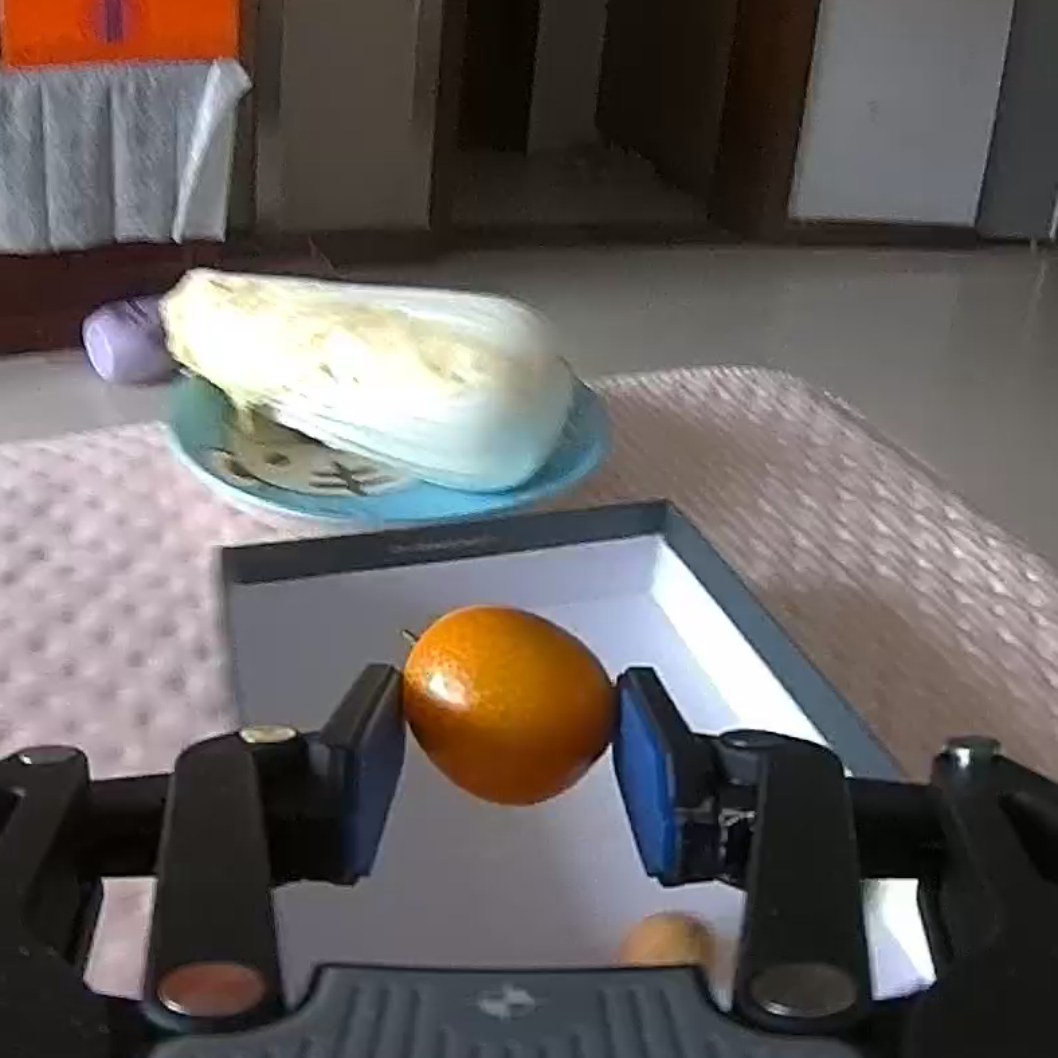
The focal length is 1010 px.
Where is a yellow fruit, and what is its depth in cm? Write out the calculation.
Position in the image: (509, 702)
Edge pixels: (427, 629), (581, 772)
Apparent size = √((581 − 427)² + (772 − 629)²) = 210 px
Physical size ≈ 3.1 cm
Distance = focal length × physical size / apparent size = 1010 × 3.1 / 210 = 14.9 cm
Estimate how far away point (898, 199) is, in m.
2.790
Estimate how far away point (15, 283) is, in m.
1.548
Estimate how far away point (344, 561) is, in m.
0.349
